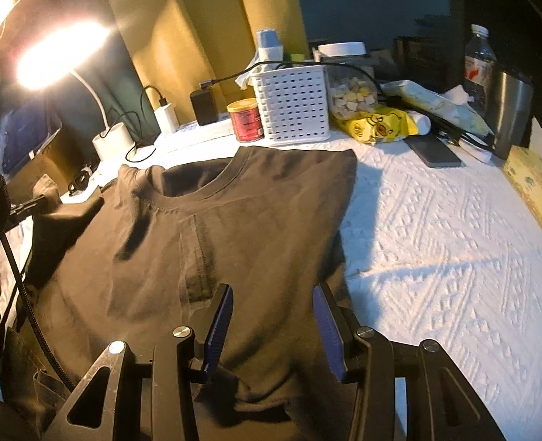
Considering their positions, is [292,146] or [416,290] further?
[292,146]

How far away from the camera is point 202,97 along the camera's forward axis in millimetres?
344

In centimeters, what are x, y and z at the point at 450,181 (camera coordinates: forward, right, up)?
(20.8, 21.4, 4.9)

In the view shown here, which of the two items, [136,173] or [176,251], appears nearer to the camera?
[176,251]

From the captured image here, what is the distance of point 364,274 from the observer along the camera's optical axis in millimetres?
159

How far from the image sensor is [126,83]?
0.34 meters

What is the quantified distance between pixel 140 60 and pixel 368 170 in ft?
1.45

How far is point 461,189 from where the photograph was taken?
196mm

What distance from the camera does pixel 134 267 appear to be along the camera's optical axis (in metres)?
0.20

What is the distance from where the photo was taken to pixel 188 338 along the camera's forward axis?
0.230ft

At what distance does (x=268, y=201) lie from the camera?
0.23m

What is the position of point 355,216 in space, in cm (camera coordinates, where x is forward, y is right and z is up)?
(20.1, 7.8, 0.4)

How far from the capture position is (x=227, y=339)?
0.13 meters

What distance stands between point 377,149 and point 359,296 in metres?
0.21

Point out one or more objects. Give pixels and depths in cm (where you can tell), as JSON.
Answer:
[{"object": "snack bag", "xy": [379, 126], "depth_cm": 26.1}, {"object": "red tin", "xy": [244, 121], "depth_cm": 32.8}, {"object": "white slotted basket", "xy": [294, 102], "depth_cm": 27.4}, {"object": "steel tumbler", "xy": [510, 113]}, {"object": "dark brown T-shirt", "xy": [209, 239], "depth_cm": 20.5}, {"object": "white textured cloth", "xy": [442, 254], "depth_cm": 15.2}]

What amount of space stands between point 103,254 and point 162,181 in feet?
0.40

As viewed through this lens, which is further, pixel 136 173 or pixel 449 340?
pixel 136 173

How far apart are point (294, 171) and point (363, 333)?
0.21 meters
